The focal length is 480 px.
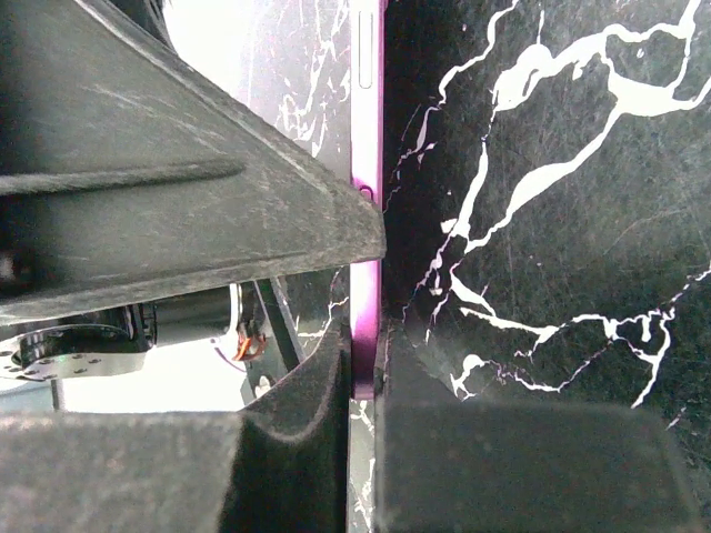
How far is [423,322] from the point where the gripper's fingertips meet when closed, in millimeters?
30

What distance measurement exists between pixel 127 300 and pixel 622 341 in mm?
107

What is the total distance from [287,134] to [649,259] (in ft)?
0.64

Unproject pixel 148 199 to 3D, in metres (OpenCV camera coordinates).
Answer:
(-0.040, -0.013, 0.097)

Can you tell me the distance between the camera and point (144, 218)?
9.7cm

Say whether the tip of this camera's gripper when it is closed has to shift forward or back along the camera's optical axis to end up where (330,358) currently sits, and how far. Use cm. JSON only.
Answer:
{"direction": "back", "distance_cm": 4.4}

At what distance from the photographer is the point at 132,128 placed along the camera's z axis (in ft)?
0.31

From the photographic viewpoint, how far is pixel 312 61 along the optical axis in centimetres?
22.4

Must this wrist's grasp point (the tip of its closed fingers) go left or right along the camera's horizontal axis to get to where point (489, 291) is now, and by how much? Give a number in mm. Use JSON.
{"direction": "right", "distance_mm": 36}

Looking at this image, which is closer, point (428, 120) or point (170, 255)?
point (170, 255)

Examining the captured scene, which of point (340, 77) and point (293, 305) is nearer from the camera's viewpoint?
point (340, 77)

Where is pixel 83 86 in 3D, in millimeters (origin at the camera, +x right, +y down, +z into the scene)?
(-50, -33, 93)

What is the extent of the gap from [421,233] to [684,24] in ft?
0.31

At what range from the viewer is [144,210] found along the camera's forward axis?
9.7 centimetres

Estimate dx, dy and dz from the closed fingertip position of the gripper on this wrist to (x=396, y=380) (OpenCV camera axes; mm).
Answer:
(4, 3, -58)

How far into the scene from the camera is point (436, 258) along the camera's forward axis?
6.40 inches

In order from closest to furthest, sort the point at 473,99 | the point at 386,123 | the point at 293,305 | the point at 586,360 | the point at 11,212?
the point at 11,212, the point at 586,360, the point at 473,99, the point at 386,123, the point at 293,305

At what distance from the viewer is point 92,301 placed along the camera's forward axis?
0.09 m

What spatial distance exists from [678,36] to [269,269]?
3.76 inches

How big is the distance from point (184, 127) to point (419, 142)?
0.09 m

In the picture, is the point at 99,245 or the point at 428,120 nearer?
the point at 99,245

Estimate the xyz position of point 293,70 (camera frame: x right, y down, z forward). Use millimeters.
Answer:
(-30, -97, 242)

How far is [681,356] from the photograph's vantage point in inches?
3.78

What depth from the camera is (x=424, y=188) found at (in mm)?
164

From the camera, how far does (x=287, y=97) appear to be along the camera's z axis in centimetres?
25.2

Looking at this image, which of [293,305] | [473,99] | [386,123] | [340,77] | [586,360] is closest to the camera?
[586,360]

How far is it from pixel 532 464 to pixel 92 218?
92 mm
